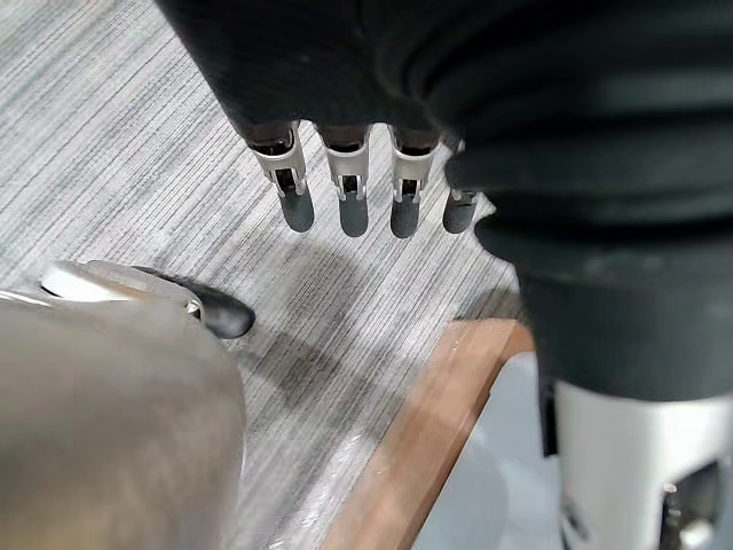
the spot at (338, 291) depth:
54.9 cm
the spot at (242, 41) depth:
7.1 cm
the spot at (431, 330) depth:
58.5 cm
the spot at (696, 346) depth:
4.9 cm
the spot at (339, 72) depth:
7.7 cm
